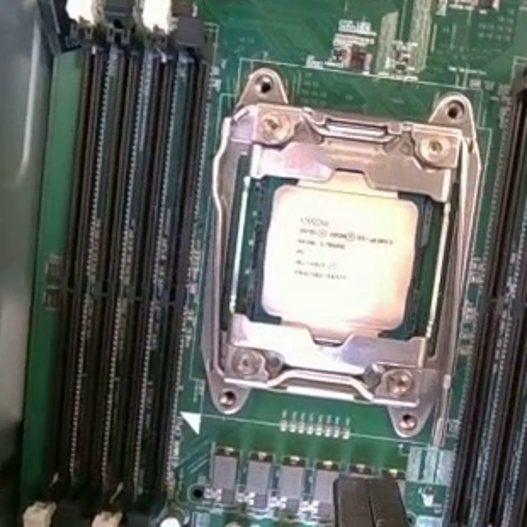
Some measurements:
If a caption for this image read 'the metal-framed socket is on the left, the cpu is on the right', would the caption contain an error?
Answer:
no
Which appears later when sweeping across the photo from right to left, the metal-framed socket or the cpu?
Answer:
the metal-framed socket
